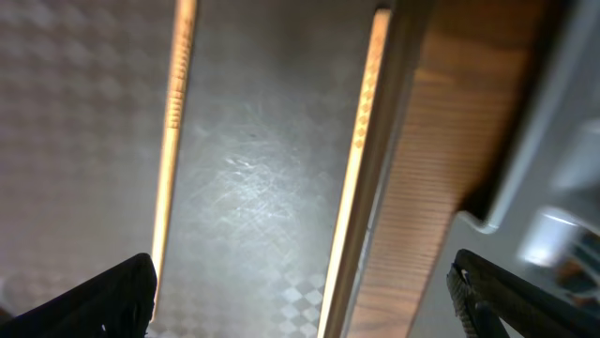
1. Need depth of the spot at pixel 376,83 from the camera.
It's about 167 millimetres away.
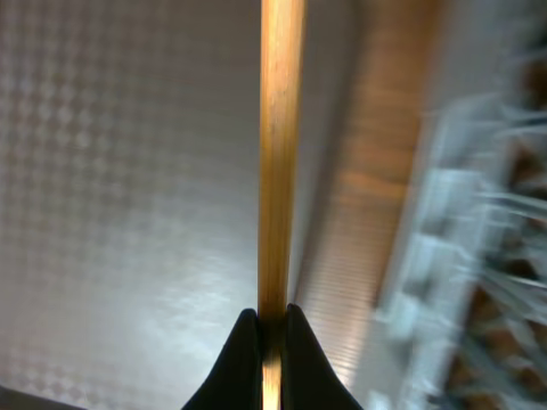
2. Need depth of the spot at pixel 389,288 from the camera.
It's about 291 millimetres away.
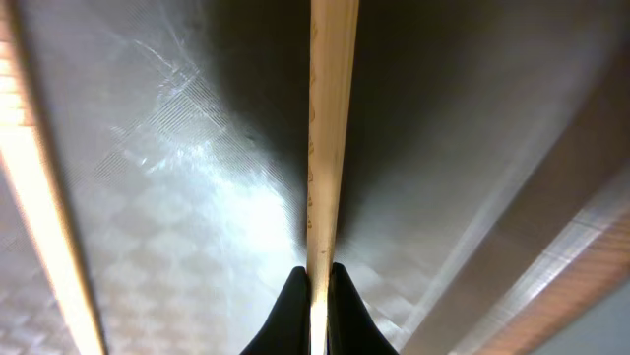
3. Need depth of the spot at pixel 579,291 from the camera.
It's about 119 millimetres away.
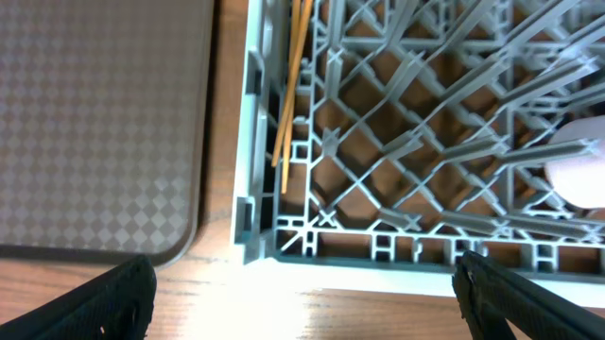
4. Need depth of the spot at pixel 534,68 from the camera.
It's about 271 millimetres away.
